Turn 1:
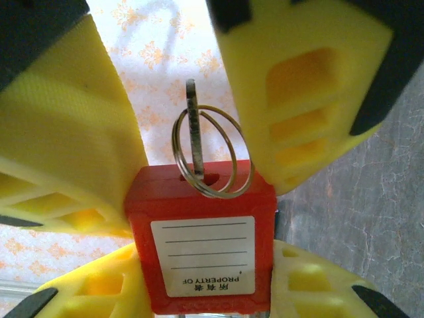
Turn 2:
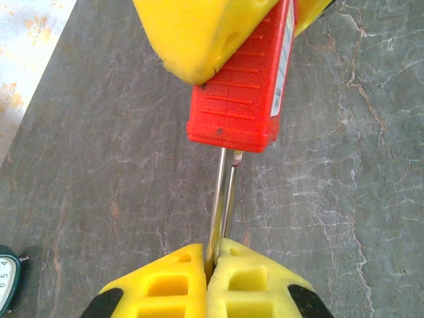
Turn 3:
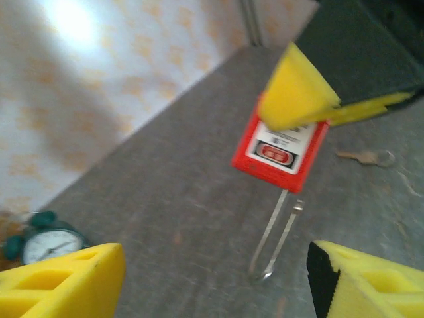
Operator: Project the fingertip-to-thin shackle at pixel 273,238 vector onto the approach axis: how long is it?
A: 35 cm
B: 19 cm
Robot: B: 19 cm
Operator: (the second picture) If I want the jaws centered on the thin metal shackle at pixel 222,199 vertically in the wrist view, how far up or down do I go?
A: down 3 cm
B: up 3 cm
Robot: B: up 3 cm
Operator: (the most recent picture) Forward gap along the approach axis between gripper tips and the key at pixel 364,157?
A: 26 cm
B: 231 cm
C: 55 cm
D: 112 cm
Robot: A: 26 cm
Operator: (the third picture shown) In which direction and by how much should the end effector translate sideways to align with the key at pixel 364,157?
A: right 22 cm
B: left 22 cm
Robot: A: right 22 cm
